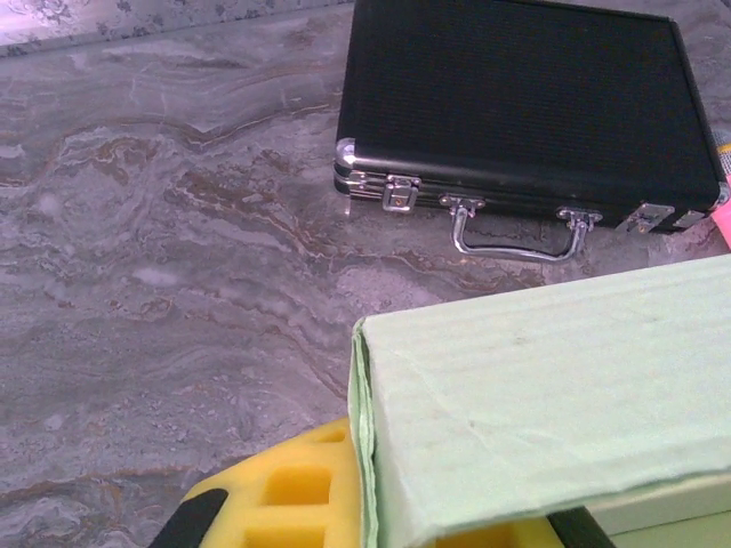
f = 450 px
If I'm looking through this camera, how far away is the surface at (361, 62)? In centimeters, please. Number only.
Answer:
35.1
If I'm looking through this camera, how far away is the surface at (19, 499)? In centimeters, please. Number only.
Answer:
26.9
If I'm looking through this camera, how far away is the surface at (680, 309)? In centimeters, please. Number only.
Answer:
7.0
